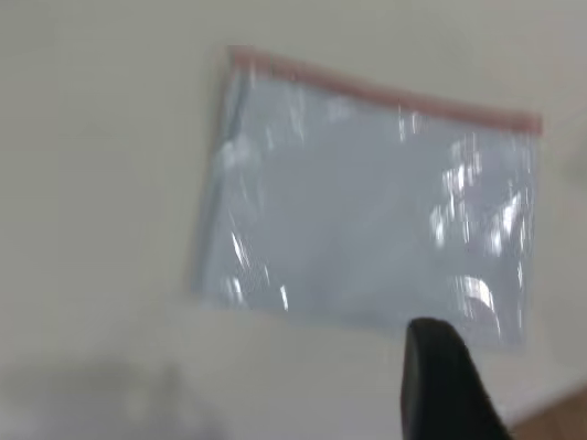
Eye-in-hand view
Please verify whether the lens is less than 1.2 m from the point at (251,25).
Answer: yep
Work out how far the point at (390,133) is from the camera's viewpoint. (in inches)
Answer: roughly 25.7 in
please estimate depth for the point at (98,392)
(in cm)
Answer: roughly 54.4 cm
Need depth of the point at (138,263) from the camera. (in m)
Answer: roughly 0.572 m
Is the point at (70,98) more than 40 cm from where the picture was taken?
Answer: yep
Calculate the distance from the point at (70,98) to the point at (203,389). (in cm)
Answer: roughly 27.5 cm
